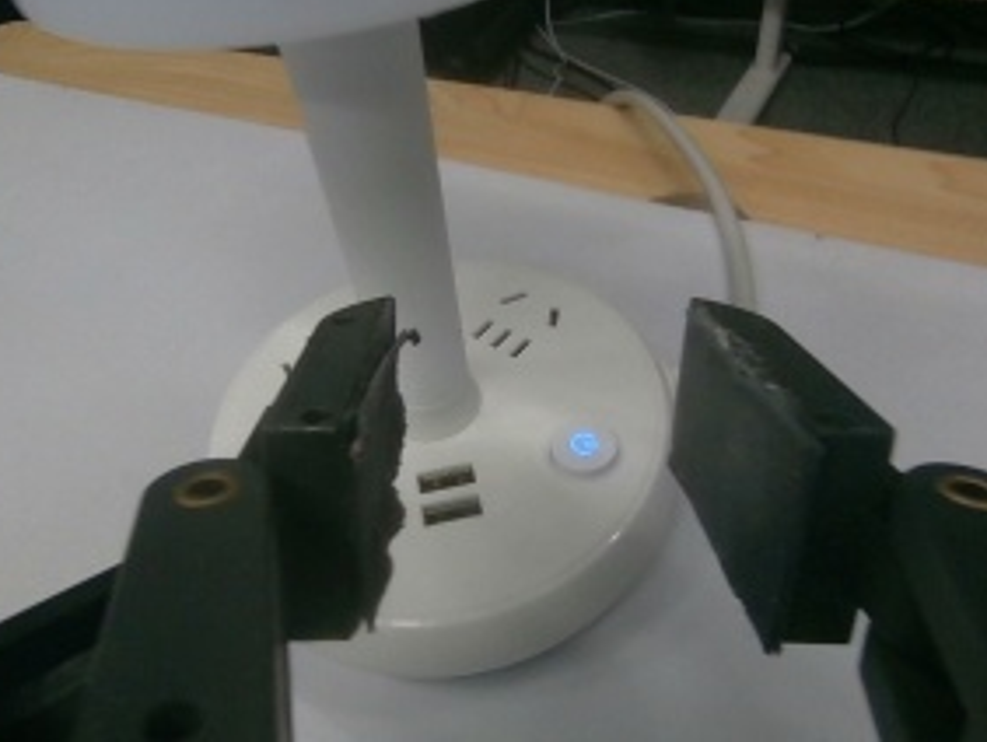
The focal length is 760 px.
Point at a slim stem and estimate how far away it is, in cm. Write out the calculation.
Position in the image: (397, 236)
Opposite edges: (340, 247), (446, 225)
Apparent size = sqrt((446 - 340)**2 + (247 - 225)**2) = 108 px
Physical size ~ 2.1 cm
Depth = focal length * physical size / apparent size = 760 * 2.1 / 108 = 14.8 cm
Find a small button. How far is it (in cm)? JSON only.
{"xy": [582, 446], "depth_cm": 17.7}
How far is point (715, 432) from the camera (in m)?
0.089
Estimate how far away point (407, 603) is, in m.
0.157
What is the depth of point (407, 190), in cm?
14.0
